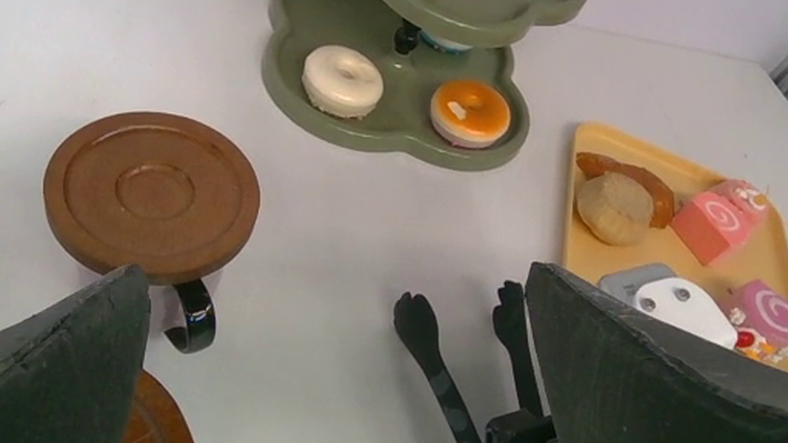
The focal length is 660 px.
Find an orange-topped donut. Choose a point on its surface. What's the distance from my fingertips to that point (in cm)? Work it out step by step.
Where the fingertips would meet: pixel (337, 281), depth ≈ 14.9 cm
Orange-topped donut: pixel (470, 108), depth ≈ 57.4 cm
Forward = object depth - fingertip depth = 57.4 - 14.9 = 42.5 cm
Right of the fingertips ≈ 11.0 cm
Down from the fingertips ≈ -9.9 cm
Total distance = √(forward² + right² + down²) = √(42.5² + 11.0² + (-9.9)²) = 45.0 cm
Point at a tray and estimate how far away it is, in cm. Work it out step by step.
Location: (325, 8)
Opposite edges: (270, 18), (518, 148)
Span in the image = √((518 - 270)² + (148 - 18)²) = 280 px
Actual span ≈ 25.8 cm
Depth = focal length × actual span / span in the image = 660 × 25.8 / 280 = 60.8 cm
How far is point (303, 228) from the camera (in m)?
0.48
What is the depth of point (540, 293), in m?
0.14
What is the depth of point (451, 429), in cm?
40.4
